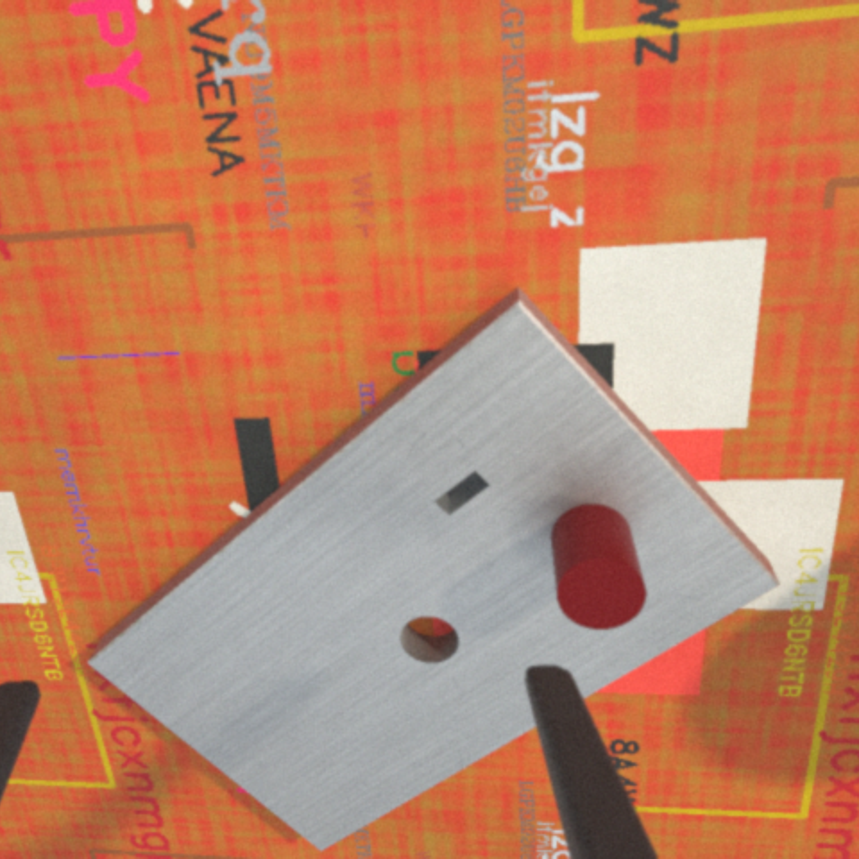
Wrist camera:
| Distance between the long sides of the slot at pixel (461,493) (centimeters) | 0.4 cm |
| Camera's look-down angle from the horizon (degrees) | 64° |
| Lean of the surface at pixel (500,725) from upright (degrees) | 90° |
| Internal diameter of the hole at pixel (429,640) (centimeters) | 1.2 cm |
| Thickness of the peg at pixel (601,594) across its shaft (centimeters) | 1.4 cm |
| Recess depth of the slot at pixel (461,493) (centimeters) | 0.7 cm |
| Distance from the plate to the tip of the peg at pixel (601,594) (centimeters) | 1.7 cm |
